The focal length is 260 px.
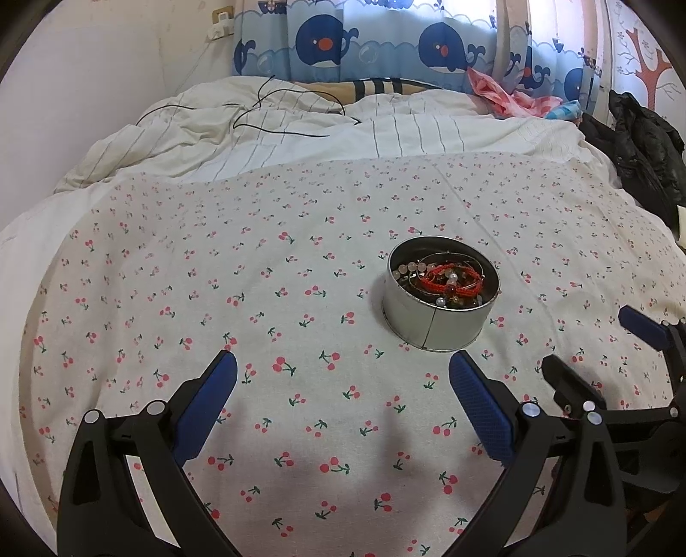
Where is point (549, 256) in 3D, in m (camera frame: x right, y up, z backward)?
(0.259, 0.029, -0.250)

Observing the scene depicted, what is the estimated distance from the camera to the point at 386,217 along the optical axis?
33.7 cm

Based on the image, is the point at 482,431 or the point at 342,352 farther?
the point at 342,352

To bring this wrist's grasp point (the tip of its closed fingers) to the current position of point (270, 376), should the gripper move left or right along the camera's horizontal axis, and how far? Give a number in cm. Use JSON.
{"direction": "left", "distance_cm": 5.3}

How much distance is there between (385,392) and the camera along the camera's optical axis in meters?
0.176

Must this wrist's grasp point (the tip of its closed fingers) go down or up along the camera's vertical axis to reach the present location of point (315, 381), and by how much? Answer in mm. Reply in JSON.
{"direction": "down", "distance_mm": 41}

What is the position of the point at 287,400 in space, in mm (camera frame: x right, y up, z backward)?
(-39, -88, -176)

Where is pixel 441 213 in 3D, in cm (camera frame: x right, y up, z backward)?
(13.7, 8.9, -33.3)

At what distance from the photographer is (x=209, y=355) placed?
0.204 metres

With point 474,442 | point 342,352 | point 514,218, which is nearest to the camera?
point 474,442

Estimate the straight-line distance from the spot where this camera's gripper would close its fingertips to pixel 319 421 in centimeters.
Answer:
7.3

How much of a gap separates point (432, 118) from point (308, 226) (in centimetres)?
50.1

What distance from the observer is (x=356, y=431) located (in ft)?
0.516

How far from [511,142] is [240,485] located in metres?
0.824

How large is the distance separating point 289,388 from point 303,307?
0.075m

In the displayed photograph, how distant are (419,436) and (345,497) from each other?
0.212 ft

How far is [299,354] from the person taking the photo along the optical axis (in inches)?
7.87

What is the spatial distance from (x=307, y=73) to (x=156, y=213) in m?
0.791

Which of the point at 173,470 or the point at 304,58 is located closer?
the point at 173,470

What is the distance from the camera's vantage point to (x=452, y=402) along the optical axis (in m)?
0.164

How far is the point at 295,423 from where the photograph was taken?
163mm

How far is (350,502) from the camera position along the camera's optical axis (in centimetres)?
11.8

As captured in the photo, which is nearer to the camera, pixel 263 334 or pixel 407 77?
pixel 263 334

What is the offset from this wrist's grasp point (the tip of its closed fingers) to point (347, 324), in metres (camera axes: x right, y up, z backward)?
(0.006, -0.003, -0.088)

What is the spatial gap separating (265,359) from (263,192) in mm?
298

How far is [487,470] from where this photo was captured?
0.124 meters

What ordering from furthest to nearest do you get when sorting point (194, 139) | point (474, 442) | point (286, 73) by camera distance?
point (286, 73)
point (194, 139)
point (474, 442)
